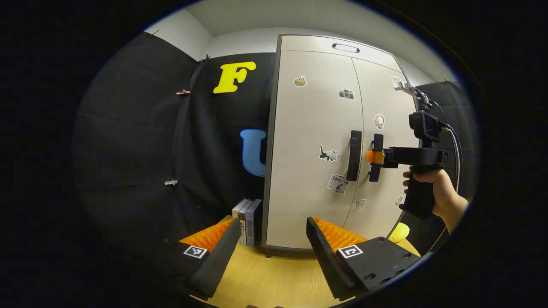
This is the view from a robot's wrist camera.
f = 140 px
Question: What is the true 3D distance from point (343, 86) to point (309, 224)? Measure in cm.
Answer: Around 41.3 cm.

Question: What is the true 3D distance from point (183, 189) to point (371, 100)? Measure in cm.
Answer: Around 118.7 cm.

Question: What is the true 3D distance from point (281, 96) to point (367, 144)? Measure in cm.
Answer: Around 29.6 cm.

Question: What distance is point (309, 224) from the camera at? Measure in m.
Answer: 0.131 m from the camera.

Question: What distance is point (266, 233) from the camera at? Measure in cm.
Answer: Somewhere near 41.4 cm.

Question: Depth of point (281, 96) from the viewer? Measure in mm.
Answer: Point (281, 96) sits about 362 mm away.

